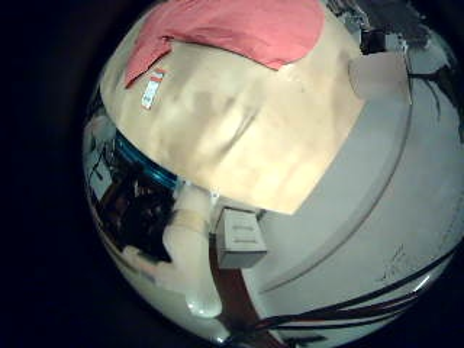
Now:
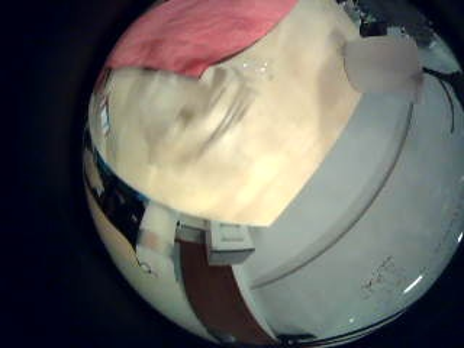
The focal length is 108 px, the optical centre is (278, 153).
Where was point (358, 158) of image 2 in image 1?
[366, 159]
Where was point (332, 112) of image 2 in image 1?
[342, 115]
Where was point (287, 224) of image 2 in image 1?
[301, 224]
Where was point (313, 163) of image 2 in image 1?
[329, 156]
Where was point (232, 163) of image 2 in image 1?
[272, 150]
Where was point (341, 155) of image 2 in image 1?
[350, 157]
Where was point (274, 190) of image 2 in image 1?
[299, 178]
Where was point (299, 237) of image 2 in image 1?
[312, 236]
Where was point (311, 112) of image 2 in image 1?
[326, 115]
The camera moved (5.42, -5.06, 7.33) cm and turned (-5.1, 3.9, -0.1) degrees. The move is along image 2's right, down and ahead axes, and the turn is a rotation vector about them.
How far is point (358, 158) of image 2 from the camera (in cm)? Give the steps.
In image 1: (366, 159)
Lens distortion: too large to triangulate
Estimated depth: about 59.6 cm
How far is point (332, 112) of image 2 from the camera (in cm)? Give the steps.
In image 1: (342, 115)
Lens distortion: too large to triangulate
Estimated depth: about 26.1 cm
